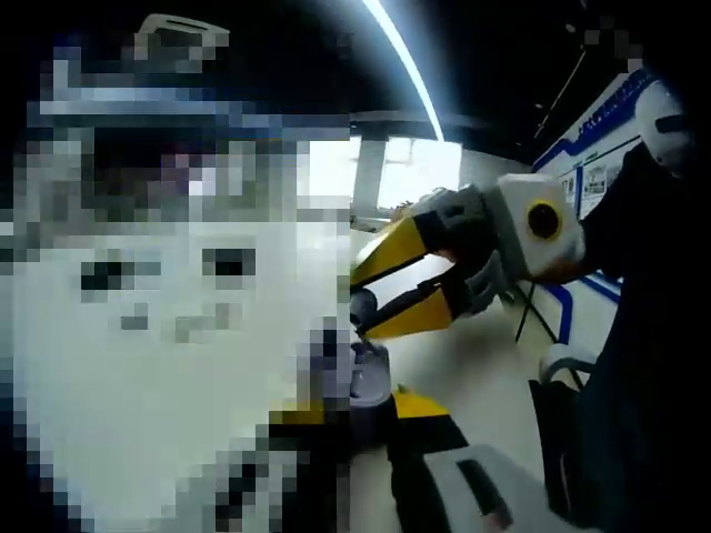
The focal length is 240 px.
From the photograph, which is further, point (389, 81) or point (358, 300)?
point (389, 81)

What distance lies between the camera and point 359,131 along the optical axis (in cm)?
404.8

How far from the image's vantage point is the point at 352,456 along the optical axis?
3.27 inches

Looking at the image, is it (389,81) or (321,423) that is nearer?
(321,423)

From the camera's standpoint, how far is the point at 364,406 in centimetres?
8.0

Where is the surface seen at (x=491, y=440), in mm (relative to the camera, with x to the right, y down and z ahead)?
(70, 88, 90)

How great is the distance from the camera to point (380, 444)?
0.090 metres

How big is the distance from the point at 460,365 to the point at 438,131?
14.137ft

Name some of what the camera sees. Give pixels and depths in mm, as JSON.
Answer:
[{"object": "case", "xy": [369, 378], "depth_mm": 93}]

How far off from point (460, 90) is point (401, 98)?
1.048 metres

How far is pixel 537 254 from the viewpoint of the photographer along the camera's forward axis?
0.128 meters

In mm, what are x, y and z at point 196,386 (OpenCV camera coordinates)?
(-94, 61, 97)

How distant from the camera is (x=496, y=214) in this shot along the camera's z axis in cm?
14.5

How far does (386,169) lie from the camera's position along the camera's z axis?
13.655ft

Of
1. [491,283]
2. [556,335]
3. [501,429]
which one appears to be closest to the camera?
[501,429]

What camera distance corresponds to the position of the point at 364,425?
0.276ft

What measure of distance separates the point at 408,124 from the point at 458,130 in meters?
0.983

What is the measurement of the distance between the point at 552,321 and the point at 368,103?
4.291 m
